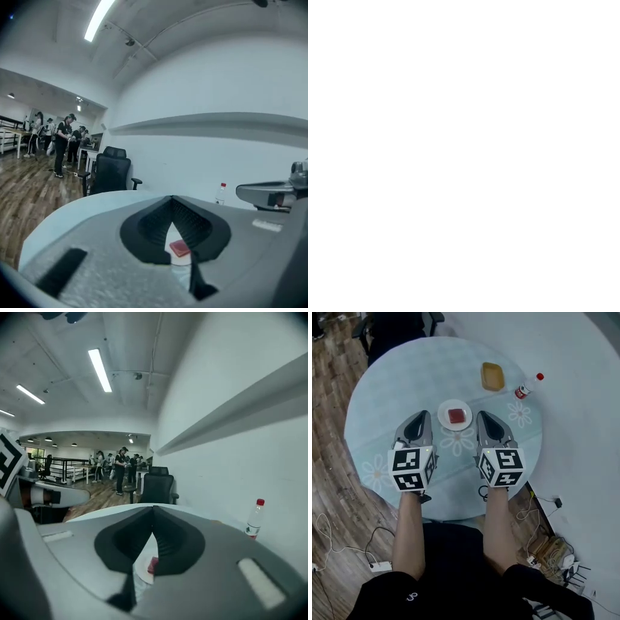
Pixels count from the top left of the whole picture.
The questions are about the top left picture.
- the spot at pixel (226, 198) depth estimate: 46cm
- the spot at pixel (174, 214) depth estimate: 9cm
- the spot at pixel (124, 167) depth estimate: 119cm
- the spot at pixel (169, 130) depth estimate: 90cm
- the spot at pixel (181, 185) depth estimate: 73cm
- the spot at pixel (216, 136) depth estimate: 58cm
